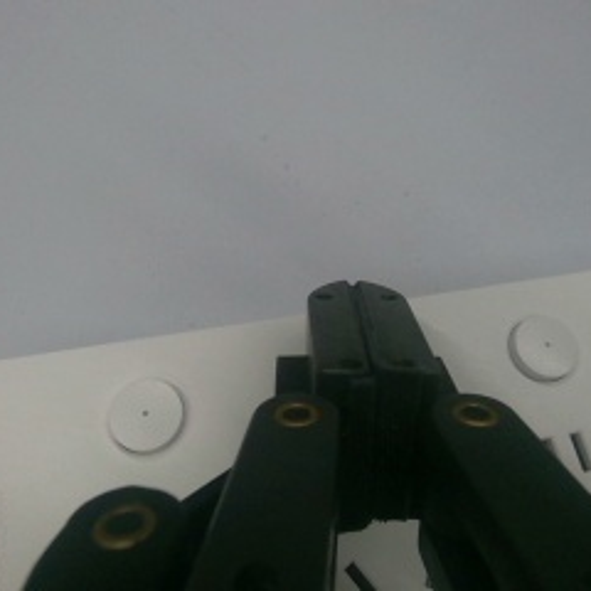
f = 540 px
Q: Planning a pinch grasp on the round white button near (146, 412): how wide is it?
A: It's about 1.4 cm across.
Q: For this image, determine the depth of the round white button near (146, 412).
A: Its depth is about 10.5 cm.
